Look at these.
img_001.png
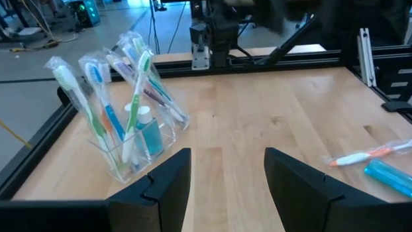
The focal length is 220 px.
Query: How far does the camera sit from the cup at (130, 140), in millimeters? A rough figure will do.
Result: 334 mm
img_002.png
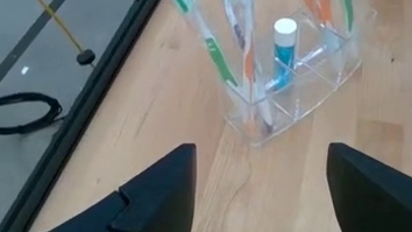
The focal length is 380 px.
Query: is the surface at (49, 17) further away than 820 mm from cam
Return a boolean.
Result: true
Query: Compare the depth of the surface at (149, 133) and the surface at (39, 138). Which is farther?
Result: the surface at (39, 138)
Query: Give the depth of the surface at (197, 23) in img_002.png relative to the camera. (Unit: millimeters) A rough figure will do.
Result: 324 mm
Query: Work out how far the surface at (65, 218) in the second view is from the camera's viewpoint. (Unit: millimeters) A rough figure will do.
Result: 387 mm
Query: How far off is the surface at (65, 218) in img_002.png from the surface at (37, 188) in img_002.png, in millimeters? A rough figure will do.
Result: 43 mm
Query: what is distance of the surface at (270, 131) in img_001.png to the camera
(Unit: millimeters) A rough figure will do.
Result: 426 mm
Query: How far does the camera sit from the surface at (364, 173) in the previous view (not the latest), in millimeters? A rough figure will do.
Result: 334 mm
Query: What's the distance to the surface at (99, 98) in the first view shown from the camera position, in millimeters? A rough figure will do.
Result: 315 mm
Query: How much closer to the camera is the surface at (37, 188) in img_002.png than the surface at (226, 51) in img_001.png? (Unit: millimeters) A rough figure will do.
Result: 208 mm
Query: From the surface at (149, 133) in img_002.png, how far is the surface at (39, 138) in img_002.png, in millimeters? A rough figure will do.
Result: 1227 mm
